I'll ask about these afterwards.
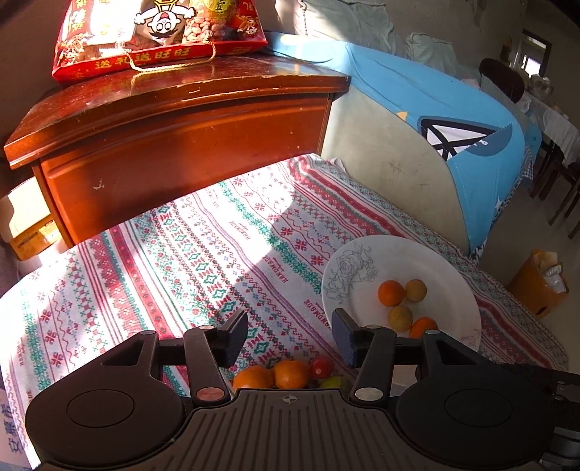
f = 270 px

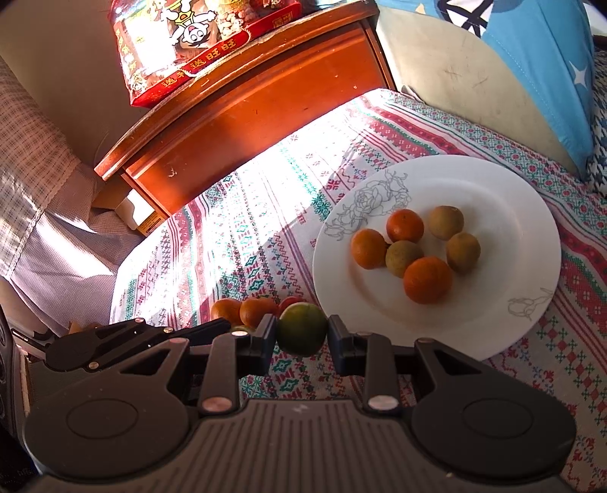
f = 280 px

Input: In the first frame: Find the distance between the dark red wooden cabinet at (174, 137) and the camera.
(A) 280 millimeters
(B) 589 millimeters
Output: A
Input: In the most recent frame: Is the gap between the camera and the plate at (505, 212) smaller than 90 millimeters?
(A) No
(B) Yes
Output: A
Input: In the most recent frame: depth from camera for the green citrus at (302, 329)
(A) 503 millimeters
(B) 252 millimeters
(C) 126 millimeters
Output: C
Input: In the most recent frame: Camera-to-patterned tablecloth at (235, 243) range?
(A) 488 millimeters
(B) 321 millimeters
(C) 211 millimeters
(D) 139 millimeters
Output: B
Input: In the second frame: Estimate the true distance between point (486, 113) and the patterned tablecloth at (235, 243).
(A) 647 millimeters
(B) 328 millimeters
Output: B
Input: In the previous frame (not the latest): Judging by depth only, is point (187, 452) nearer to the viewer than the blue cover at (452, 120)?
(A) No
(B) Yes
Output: B
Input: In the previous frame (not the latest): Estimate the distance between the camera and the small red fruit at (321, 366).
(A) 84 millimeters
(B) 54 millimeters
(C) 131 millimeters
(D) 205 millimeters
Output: D
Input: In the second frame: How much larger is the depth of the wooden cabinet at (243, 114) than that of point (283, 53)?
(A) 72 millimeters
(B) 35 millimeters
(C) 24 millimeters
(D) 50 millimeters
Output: D
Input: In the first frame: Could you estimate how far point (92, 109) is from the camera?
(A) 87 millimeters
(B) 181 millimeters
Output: B
